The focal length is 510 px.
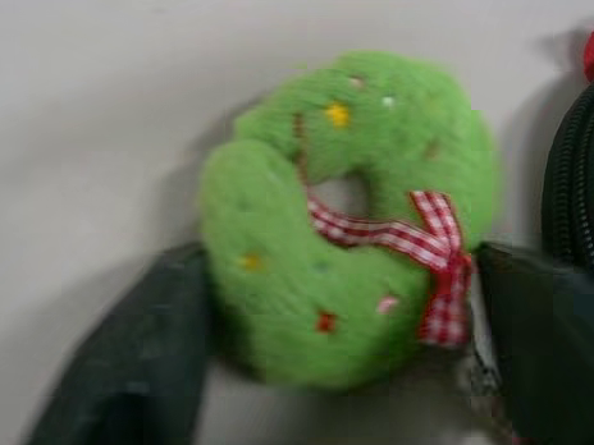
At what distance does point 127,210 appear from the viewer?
4.62 inches

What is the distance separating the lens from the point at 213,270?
91 mm

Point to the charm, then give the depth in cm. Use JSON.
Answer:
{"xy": [332, 216], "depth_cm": 10.4}

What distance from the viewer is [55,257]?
0.365ft

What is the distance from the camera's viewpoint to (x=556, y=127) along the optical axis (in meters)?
0.139

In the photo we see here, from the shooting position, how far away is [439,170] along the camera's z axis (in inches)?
3.99

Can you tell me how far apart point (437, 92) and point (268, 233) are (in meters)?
0.048

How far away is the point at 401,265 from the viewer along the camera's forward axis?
0.310 ft

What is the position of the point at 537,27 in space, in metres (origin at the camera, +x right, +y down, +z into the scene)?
(0.077, -0.063, 0.158)

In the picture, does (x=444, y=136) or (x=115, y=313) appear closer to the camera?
(x=115, y=313)

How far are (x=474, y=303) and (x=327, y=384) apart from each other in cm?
3.5

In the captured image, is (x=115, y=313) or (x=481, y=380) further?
(x=481, y=380)

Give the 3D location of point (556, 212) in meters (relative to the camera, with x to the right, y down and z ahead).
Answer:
(0.060, -0.002, 0.113)

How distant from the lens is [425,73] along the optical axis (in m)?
0.106

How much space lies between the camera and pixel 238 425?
0.096 metres

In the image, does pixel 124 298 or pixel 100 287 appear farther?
pixel 100 287

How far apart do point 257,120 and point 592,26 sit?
12.7 centimetres
